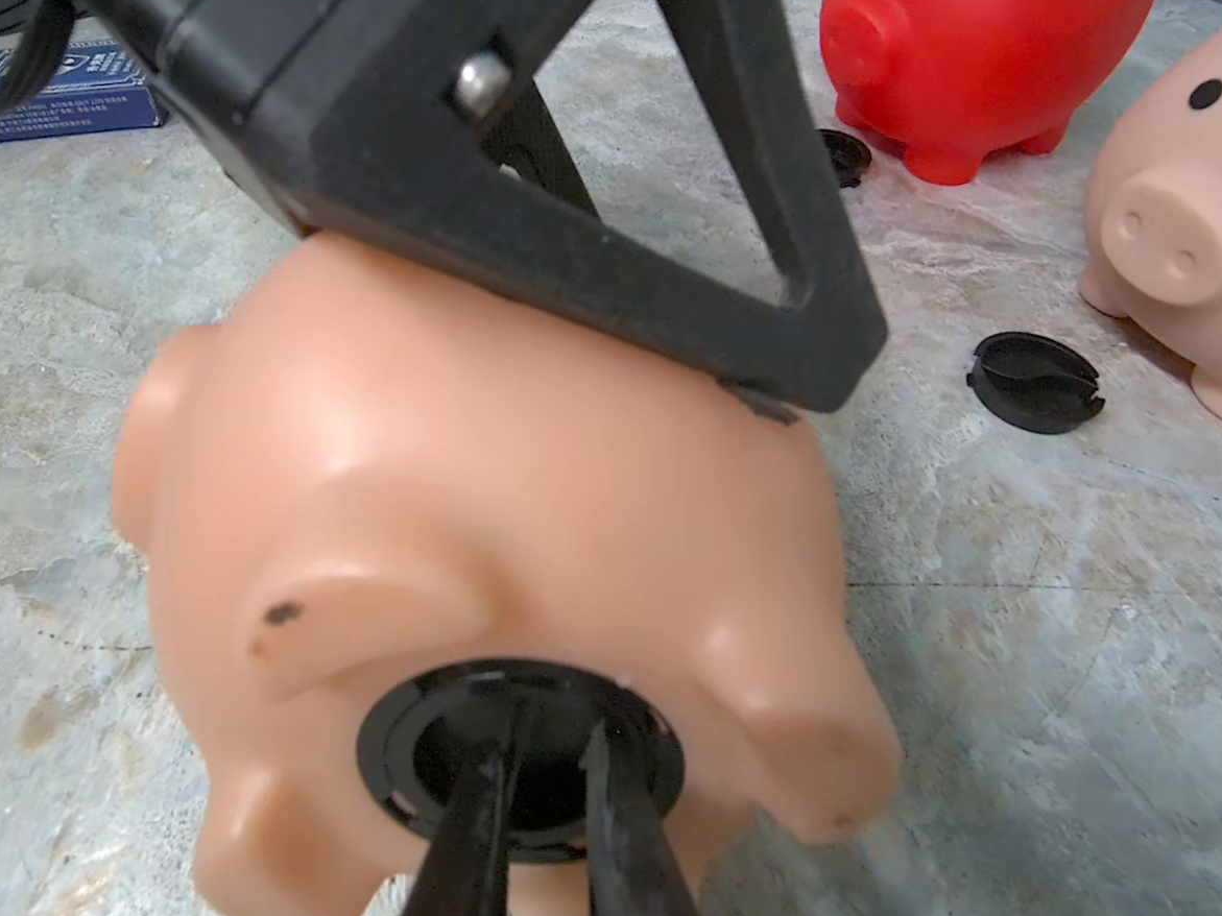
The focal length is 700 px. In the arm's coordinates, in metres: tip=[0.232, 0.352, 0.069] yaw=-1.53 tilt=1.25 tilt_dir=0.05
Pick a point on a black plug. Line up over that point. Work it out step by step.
Black plug: pixel (394, 760)
Where the gripper would land: (535, 778)
Offset right in the image: about -0.017 m
Offset up in the image: about -0.001 m
Image right, in the arm's axes = (cos(yaw), sin(yaw)) = (cos(-1.53), sin(-1.53)) = (0.041, -0.999)
Image up, in the arm's axes = (-sin(yaw), cos(yaw)) = (0.999, 0.041)
Move = offset right * image right + offset up * image up = -0.017 * (0.041, -0.999) + (-0.001) * (0.999, 0.041) = (-0.002, 0.017) m
Goal = tip + move = (0.232, 0.352) + (-0.002, 0.017) = (0.230, 0.369) m
Length of the move = sqrt((-0.002)^2 + 0.017^2) = 0.017 m
Lined up to begin with (within 0.02 m)? 0.017 < 0.02, so yes
